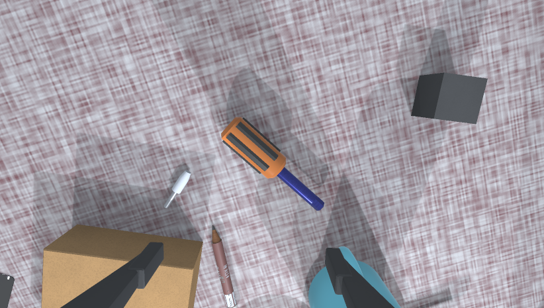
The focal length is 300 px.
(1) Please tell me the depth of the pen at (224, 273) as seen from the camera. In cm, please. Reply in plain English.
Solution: Estimated at 26.9 centimetres.
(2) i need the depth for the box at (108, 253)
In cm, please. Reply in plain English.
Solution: Roughly 22.8 centimetres from the viewpoint.
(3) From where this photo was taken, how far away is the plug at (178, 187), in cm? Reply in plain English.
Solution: Looks like 25.2 centimetres.
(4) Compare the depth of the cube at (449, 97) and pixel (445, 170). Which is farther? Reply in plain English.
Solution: Pixel (445, 170).
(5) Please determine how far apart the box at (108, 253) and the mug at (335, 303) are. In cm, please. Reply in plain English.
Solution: Approximately 18.0 centimetres.
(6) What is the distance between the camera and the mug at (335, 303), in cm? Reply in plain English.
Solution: Close to 23.6 centimetres.
